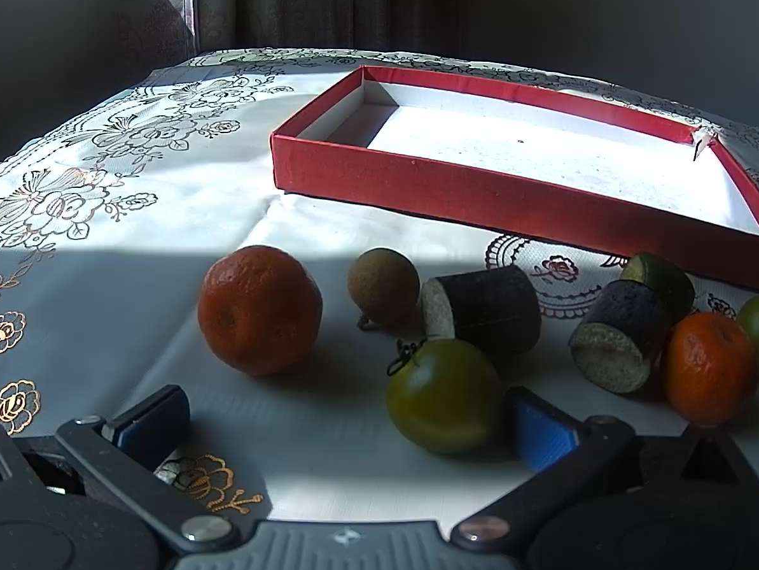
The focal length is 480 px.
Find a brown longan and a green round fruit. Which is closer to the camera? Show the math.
Brown longan: at (382, 287), depth ≈ 17.8 cm
Green round fruit: at (445, 395), depth ≈ 12.7 cm
Compare the depths: 12.7 < 17.8
Answer: green round fruit
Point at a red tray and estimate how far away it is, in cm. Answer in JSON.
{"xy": [485, 192], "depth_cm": 22.7}
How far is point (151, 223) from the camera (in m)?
0.248
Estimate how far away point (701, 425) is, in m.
0.135
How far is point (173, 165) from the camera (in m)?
0.306
